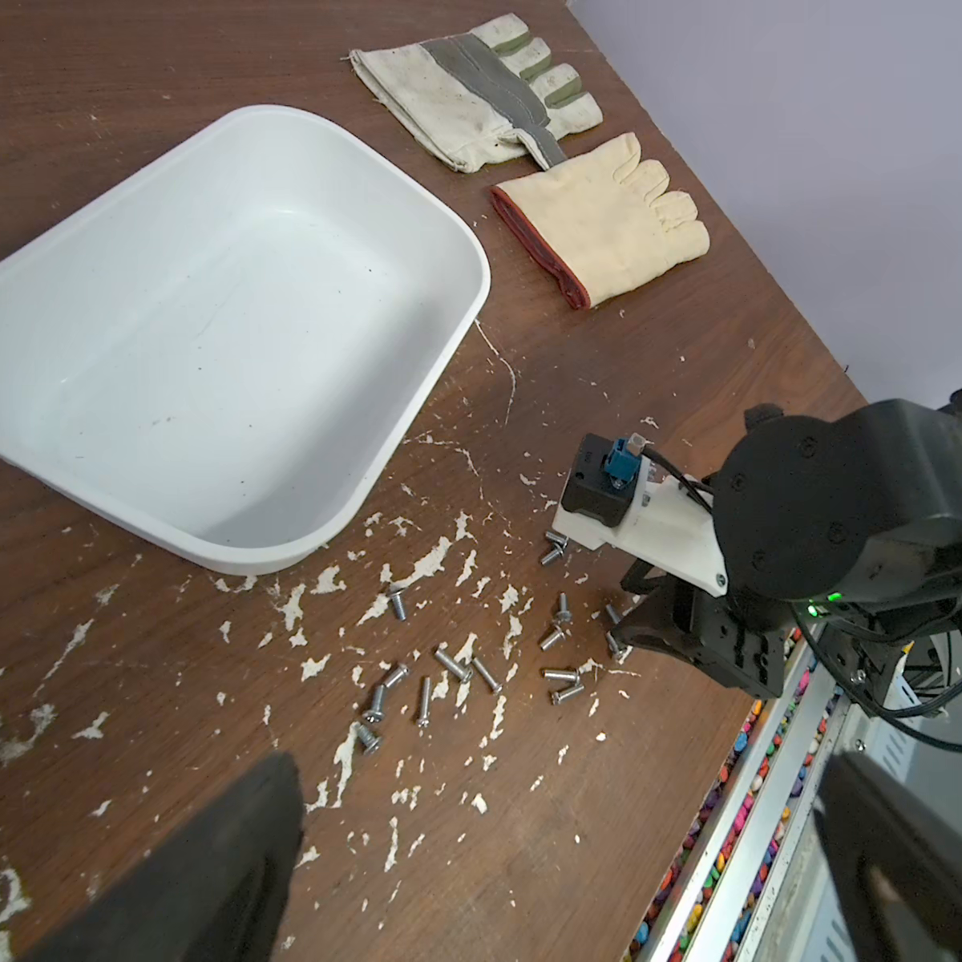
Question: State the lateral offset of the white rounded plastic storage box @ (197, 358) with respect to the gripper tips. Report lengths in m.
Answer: 0.194 to the left

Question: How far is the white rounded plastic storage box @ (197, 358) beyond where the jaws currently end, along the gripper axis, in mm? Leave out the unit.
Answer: 226

